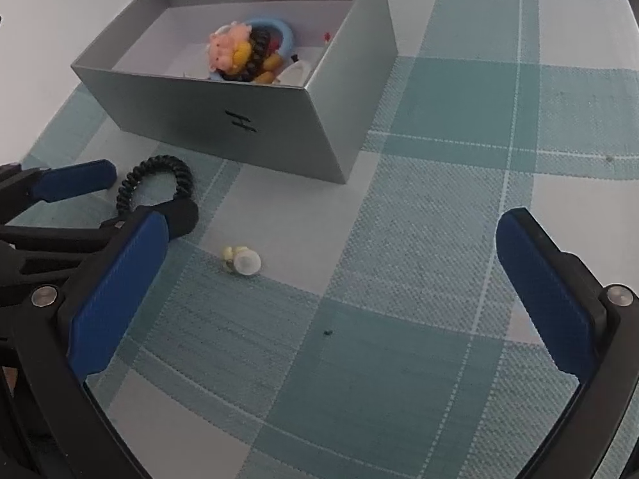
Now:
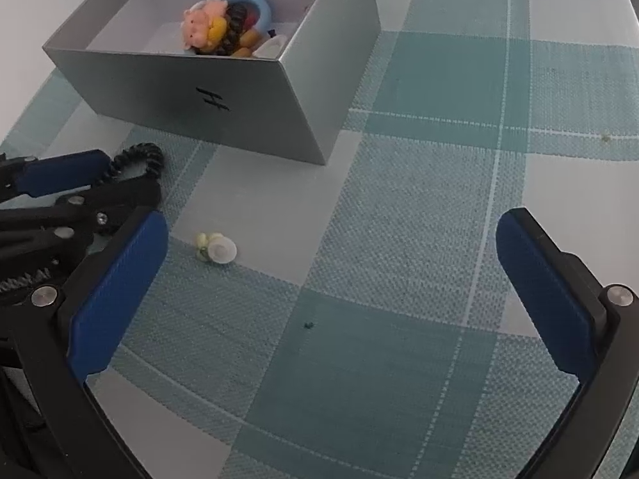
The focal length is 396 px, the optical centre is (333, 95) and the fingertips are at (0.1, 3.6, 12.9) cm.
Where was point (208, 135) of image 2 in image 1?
[235, 155]
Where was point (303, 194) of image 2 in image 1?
[325, 211]
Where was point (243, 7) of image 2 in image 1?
[267, 32]
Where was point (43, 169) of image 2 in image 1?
[56, 177]
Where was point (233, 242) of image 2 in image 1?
[257, 254]
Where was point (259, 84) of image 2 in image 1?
[286, 110]
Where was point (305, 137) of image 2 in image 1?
[327, 158]
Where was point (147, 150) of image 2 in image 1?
[171, 165]
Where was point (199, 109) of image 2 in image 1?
[227, 131]
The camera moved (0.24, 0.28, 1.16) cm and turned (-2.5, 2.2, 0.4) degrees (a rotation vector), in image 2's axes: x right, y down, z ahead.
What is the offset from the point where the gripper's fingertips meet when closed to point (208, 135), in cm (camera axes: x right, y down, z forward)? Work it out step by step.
Match in image 1: (235, 155)
Lens distortion: too large to triangulate
Depth by eye ≈ 19.0 cm
Right of the camera ≈ -6.3 cm
Down from the camera ≈ 2.0 cm
Offset = (right, down, depth) - fingertips = (-6.3, 2.0, 19.0) - (0.1, 3.6, 12.9) = (-6.4, -1.6, 6.1) cm
Would closing now pinch that exact spot? no
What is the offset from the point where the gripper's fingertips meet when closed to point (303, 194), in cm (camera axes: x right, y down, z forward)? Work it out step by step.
Match in image 1: (325, 211)
Lens distortion: small
With the camera's turn undone = (325, 211) rotated by (2.5, -2.2, -0.4) degrees = (311, 193)
Disparity in x = 311 - 303 = 8 px, too small to triangulate
Depth by eye ≈ 16.4 cm
Right of the camera = (x - centre x) * depth / focal length = (303 - 333) * 16.4 / 396 = -1.2 cm
Down from the camera = (y - centre y) * depth / focal length = (194 - 95) * 16.4 / 396 = 4.1 cm
Offset = (right, down, depth) - fingertips = (-1.2, 4.1, 16.4) - (0.1, 3.6, 12.9) = (-1.3, 0.5, 3.5) cm
Would closing now pinch that exact spot? no
